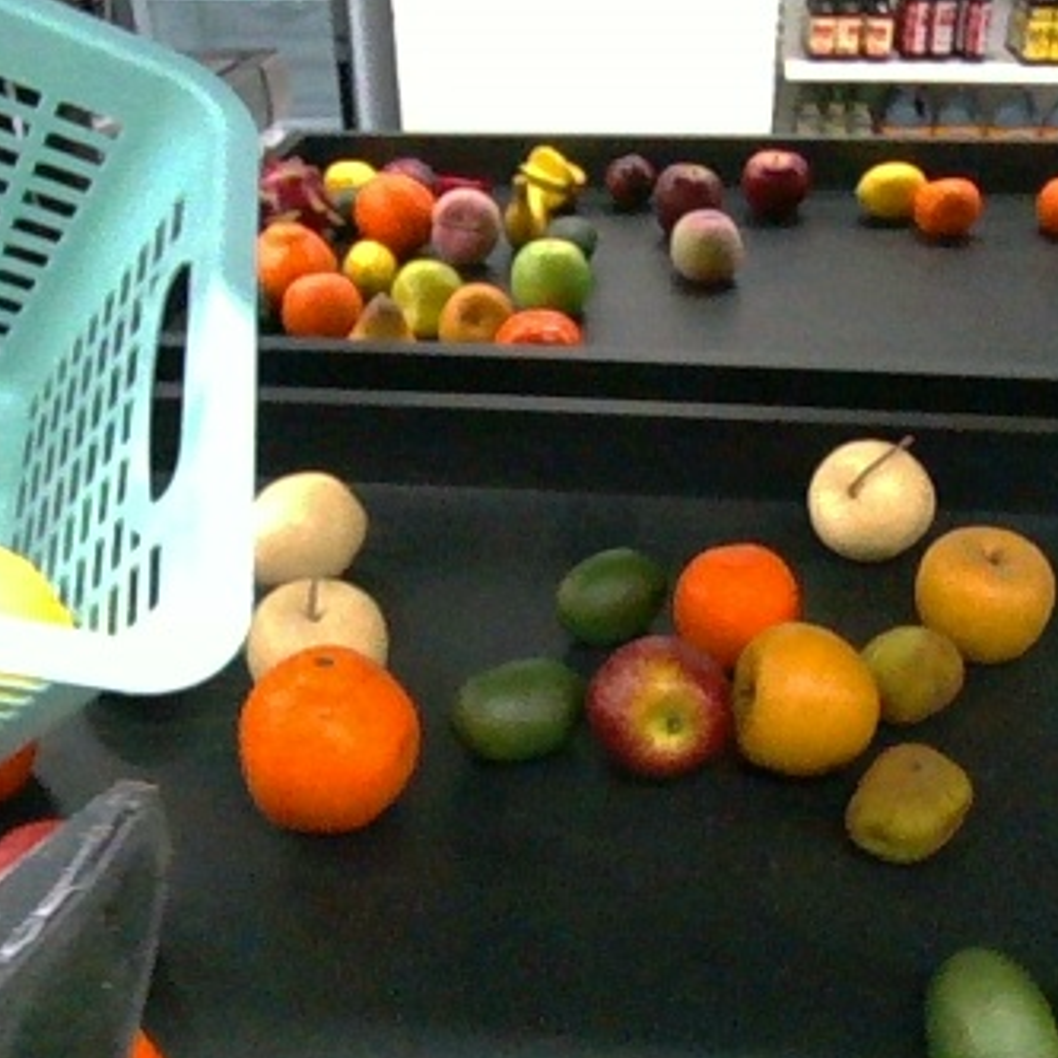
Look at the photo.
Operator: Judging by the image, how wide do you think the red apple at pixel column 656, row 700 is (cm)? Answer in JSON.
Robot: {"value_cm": 8.0}
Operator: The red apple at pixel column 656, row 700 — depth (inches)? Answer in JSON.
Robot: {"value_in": 27.7}
